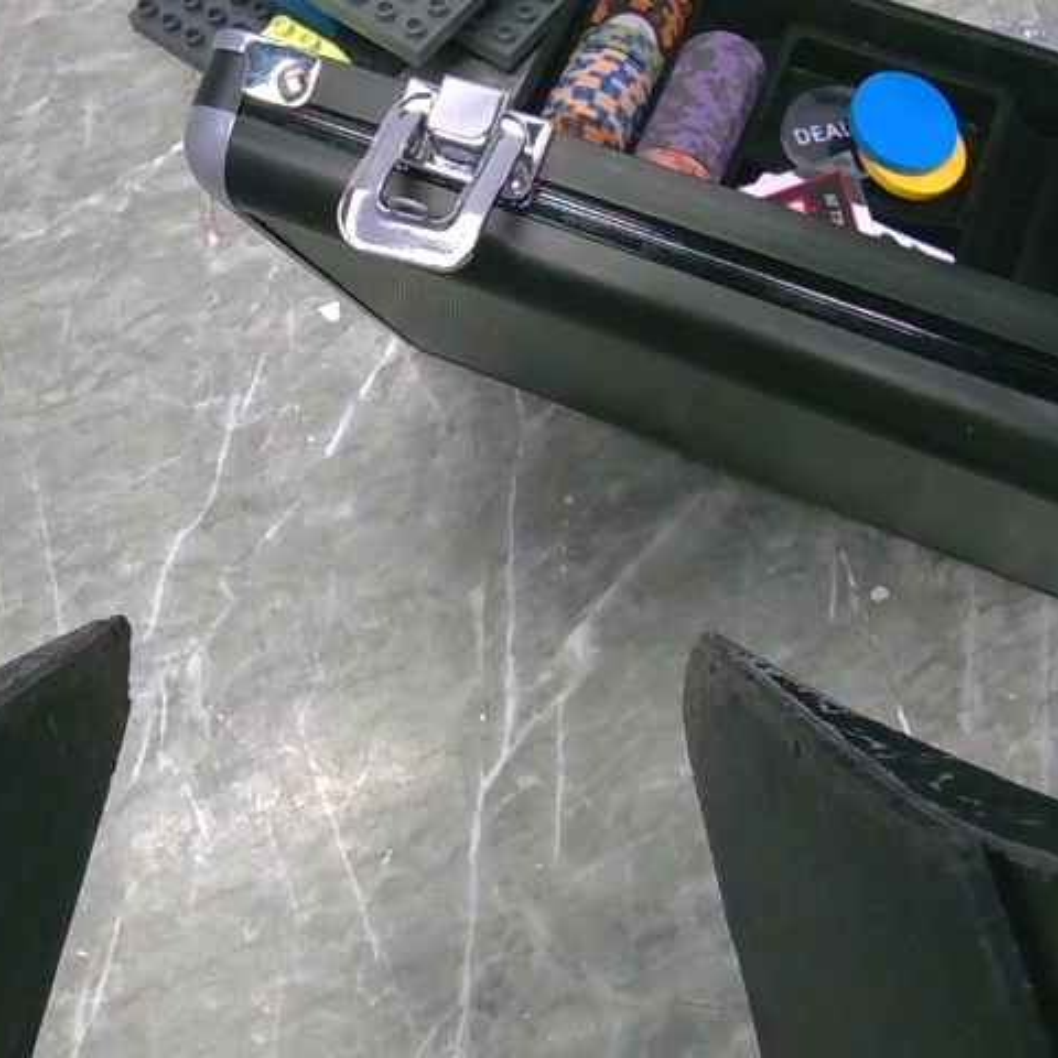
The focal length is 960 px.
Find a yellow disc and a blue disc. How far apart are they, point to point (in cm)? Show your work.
Yellow disc: pixel (909, 186), depth ≈ 41.4 cm
Blue disc: pixel (902, 122), depth ≈ 41.6 cm
Offset across the image ≈ 2.9 cm
Depth offset = 41.6 - 41.4 = 0.2 cm
Distance = sqrt(offset across the image^2 + depth offset^2) = sqrt(2.9^2 + 0.2^2) = 2.9 cm
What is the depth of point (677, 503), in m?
0.391
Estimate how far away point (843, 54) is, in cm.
43.1
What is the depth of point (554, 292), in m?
0.175
